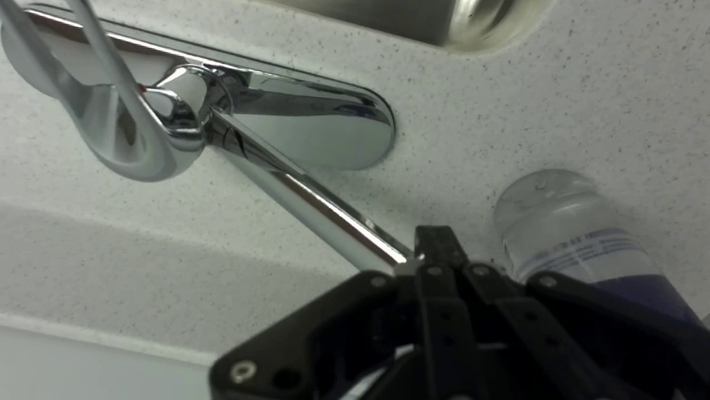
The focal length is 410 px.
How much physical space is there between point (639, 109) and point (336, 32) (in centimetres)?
19.7

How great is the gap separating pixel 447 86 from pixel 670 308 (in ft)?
0.56

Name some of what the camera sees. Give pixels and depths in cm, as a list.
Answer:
- smooth chrome spout (310, 204): 20.8 cm
- faucet (232, 142): 22.3 cm

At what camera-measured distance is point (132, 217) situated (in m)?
0.34

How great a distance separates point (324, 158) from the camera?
28.2 cm

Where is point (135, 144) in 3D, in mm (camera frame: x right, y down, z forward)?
(-94, -24, 174)

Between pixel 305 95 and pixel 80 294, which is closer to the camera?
pixel 305 95

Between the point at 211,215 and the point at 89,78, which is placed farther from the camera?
the point at 211,215

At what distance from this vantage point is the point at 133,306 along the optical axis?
0.937 ft

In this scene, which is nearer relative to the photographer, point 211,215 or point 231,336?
point 231,336

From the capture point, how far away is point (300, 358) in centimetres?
9.1

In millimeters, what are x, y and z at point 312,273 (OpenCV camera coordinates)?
(-38, 63, 351)

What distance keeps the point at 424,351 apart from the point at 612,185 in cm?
26.6

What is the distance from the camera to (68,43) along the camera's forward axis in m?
0.25

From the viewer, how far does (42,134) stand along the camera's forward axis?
300 millimetres

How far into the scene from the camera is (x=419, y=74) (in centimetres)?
25.5

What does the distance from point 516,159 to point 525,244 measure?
6.0 centimetres

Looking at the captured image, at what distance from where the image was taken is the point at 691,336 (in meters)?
0.10
